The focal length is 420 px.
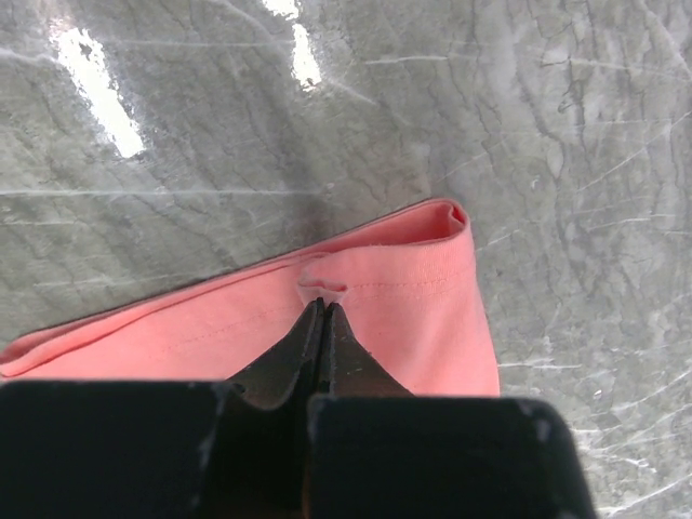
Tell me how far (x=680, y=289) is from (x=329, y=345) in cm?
23.7

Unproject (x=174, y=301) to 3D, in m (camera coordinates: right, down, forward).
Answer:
(-0.071, 0.016, 0.177)

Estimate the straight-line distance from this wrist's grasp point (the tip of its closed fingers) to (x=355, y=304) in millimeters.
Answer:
44

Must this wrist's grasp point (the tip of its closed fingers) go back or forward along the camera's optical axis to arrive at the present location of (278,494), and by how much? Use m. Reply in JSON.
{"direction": "back", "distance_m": 0.088}

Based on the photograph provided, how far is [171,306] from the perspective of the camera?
0.584 feet

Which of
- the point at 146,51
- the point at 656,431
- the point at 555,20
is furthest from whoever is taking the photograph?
the point at 656,431

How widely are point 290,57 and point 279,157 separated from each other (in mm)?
35

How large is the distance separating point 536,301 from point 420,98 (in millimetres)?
124

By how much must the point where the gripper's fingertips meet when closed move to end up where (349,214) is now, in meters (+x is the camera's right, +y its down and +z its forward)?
(0.008, -0.038, 0.029)

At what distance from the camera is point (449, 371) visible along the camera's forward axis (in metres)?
0.22

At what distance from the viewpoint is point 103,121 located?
0.14 m

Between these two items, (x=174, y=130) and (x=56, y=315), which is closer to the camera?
(x=174, y=130)

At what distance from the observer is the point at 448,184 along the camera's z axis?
181 millimetres

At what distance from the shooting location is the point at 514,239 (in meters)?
0.20

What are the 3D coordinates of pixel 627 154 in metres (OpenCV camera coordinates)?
(0.130, -0.050, 0.192)

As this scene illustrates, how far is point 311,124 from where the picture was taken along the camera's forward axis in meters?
0.16

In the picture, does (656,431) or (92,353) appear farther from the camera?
(656,431)

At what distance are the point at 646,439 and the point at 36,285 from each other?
380 mm

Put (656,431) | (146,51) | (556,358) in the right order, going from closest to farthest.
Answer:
(146,51) < (556,358) < (656,431)

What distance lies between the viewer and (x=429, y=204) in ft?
0.59

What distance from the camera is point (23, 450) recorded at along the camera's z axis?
0.100 ft

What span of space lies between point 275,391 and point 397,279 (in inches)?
4.74

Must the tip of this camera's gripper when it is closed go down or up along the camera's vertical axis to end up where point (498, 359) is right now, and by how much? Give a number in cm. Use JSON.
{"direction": "down", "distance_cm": 3.6}

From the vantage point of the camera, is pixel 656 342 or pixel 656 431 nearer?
pixel 656 342

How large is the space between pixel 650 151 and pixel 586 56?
0.197 feet

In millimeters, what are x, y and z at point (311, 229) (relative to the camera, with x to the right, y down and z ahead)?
(-14, -14, 178)

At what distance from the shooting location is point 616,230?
21.0cm
